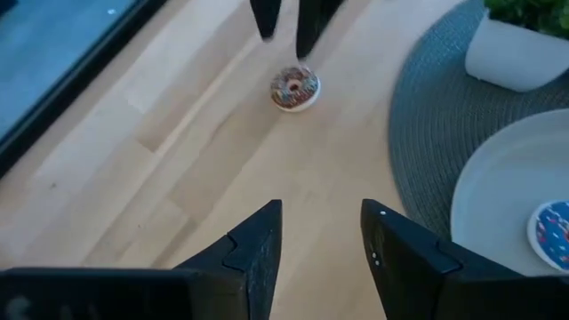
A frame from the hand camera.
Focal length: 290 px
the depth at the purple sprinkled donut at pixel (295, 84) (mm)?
It's roughly 284 millimeters from the lens.
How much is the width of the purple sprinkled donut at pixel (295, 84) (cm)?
It measures about 4.8 centimeters.
